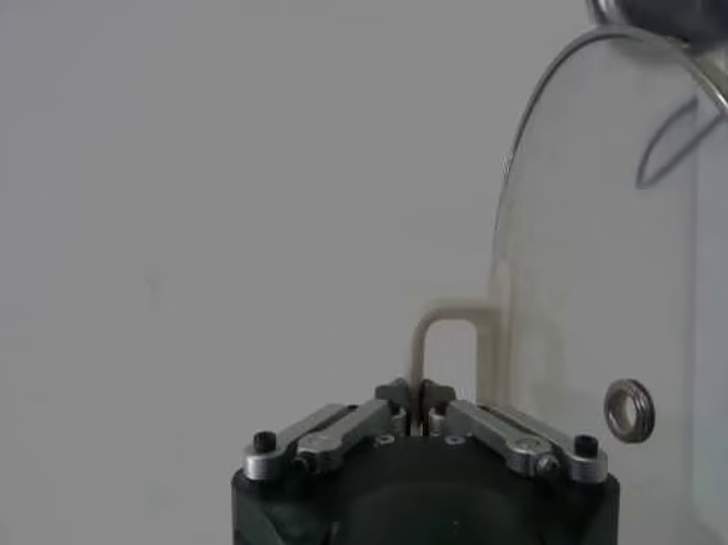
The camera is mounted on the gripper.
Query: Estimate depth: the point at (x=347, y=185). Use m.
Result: 0.535 meters.
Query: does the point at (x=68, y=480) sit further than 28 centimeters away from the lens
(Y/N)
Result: Y
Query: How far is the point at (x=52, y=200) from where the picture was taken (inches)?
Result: Close to 21.7 inches.
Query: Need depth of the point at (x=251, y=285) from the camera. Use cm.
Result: It's about 55.8 centimeters away.
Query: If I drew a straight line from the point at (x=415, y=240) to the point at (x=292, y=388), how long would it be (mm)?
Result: Best guess: 220 millimeters.
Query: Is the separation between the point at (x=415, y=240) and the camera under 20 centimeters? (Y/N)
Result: N
